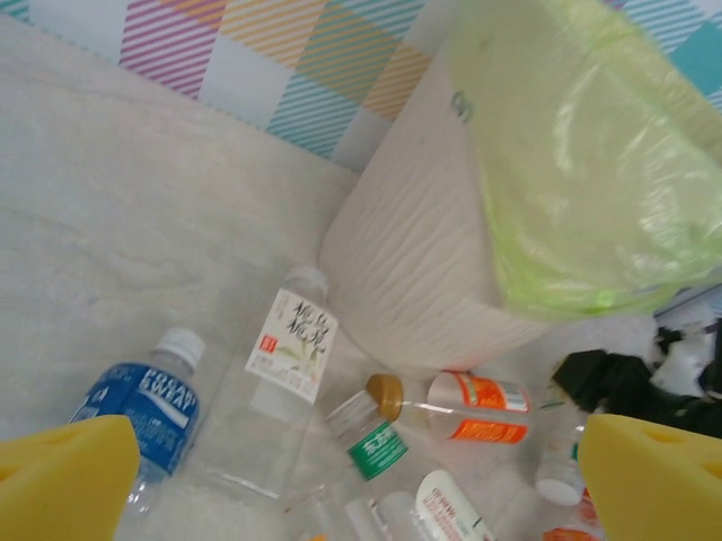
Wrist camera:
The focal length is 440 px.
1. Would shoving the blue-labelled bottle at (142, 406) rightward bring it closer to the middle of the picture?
yes
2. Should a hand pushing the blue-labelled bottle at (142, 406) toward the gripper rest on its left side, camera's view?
yes
